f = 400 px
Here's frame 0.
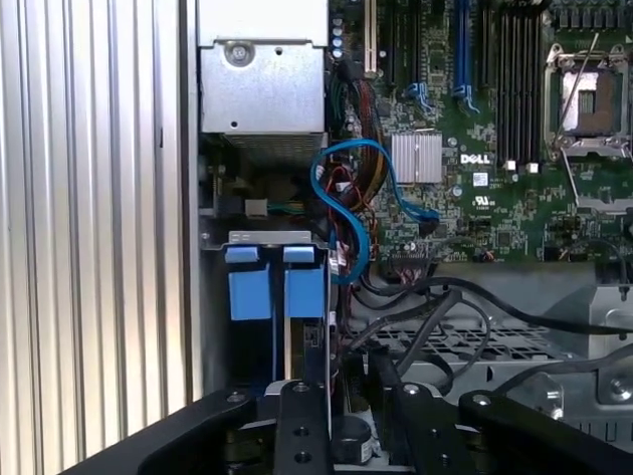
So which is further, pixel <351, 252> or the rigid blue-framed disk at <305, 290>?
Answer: Pixel <351, 252>.
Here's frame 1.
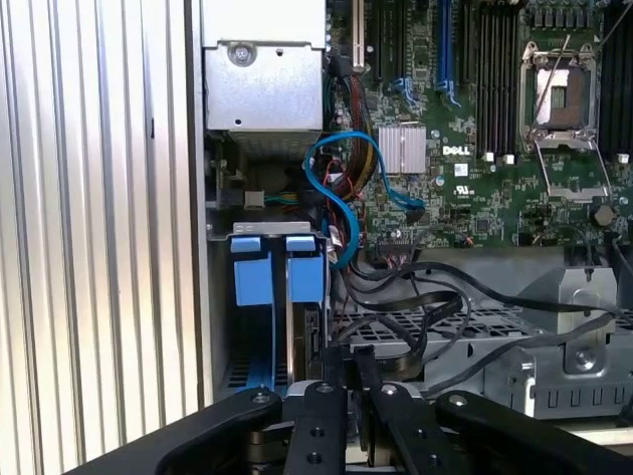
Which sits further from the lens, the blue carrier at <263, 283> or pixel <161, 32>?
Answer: Pixel <161, 32>.
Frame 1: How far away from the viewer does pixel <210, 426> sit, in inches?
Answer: 3.5 inches.
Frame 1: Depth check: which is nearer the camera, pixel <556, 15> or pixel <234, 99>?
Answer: Pixel <234, 99>.
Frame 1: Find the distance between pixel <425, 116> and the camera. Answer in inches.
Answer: 14.5 inches.
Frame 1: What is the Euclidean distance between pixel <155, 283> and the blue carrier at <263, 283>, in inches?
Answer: 7.1 inches.
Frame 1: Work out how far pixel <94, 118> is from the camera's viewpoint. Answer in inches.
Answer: 13.9 inches.
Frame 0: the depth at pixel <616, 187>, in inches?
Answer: 14.2 inches.
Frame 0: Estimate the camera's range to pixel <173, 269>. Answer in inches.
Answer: 14.1 inches.
